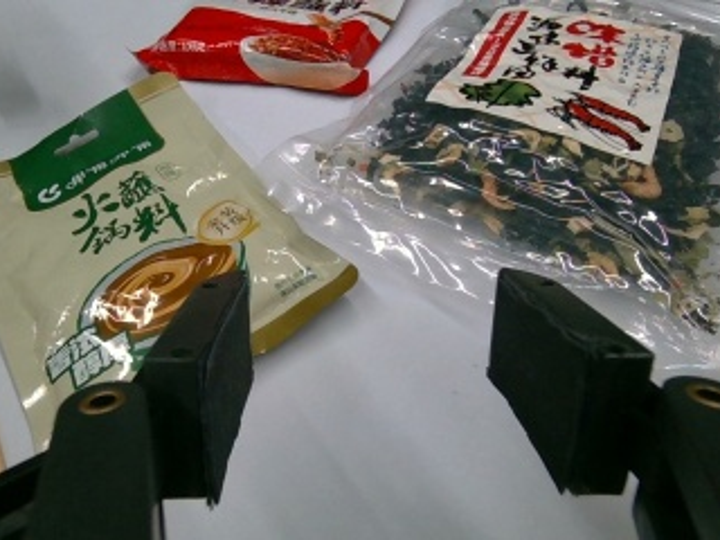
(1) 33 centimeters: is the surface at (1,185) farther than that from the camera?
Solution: No.
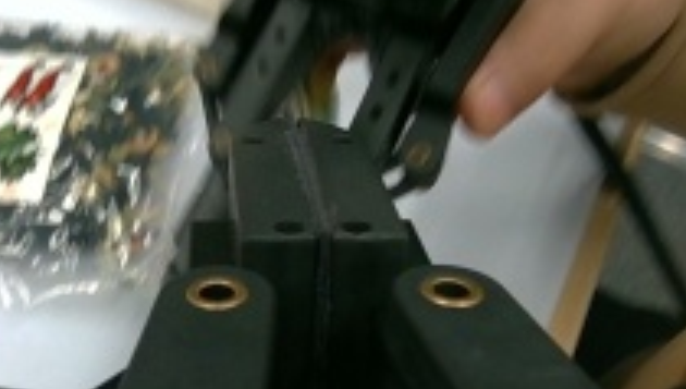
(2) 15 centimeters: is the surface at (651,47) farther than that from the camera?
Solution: Yes.
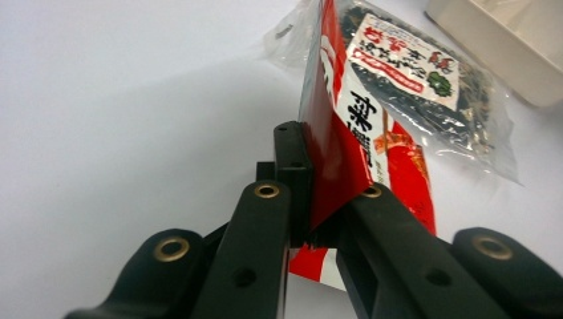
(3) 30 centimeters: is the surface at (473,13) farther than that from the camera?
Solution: Yes.
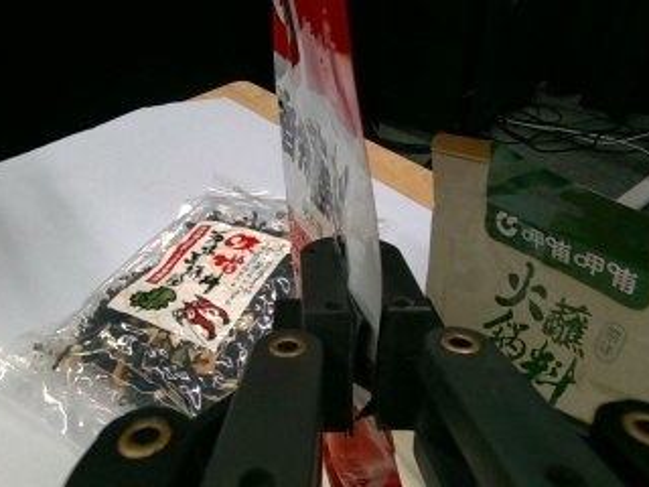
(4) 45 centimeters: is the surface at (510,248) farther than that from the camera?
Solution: No.
